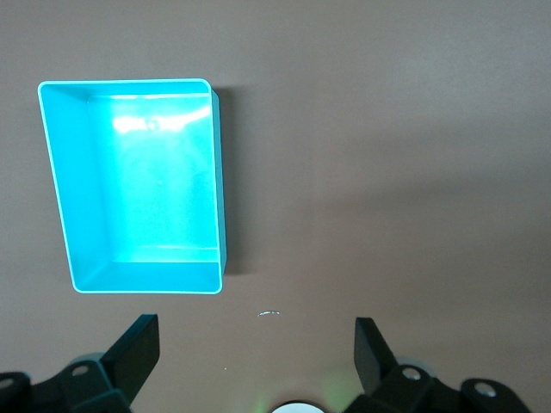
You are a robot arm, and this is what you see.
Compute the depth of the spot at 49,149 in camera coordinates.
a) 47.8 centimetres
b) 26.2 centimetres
a)
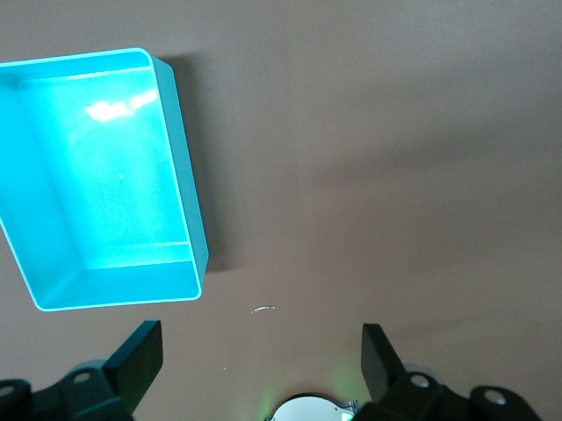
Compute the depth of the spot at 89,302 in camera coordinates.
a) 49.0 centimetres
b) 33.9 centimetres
a)
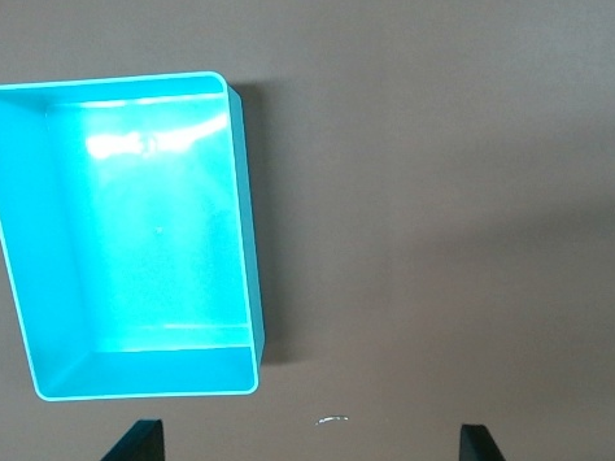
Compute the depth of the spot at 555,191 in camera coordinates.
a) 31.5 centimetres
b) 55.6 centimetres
b)
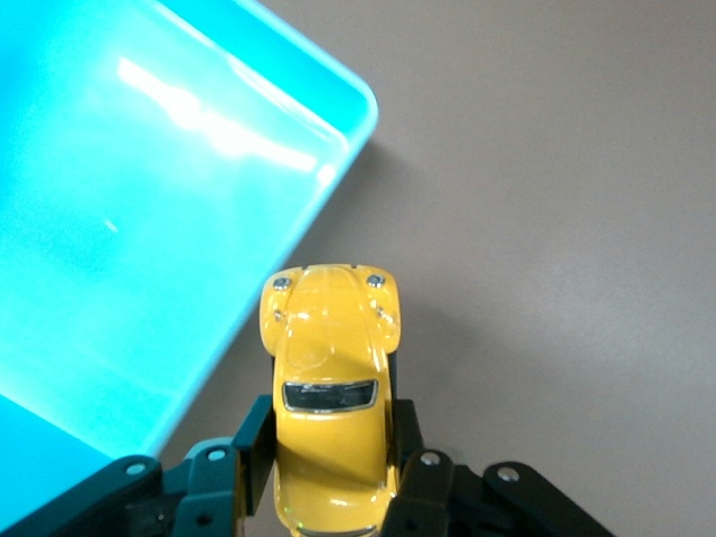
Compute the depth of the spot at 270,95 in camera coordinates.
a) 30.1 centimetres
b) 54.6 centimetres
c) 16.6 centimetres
a)
